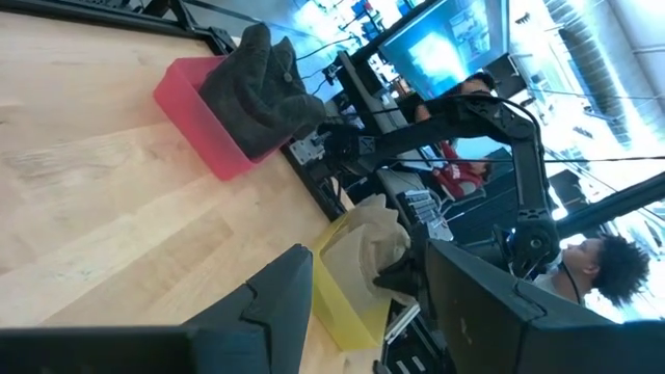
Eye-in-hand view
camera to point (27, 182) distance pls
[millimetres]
Roughly 303 mm

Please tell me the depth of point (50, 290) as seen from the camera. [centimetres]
Roughly 27.7 cm

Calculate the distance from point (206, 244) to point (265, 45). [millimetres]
Roughly 326 mm

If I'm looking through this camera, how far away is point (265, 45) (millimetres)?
Roughly 540 mm

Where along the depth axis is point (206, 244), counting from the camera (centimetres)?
Roughly 44.1 cm

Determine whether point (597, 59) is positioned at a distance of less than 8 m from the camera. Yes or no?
Yes

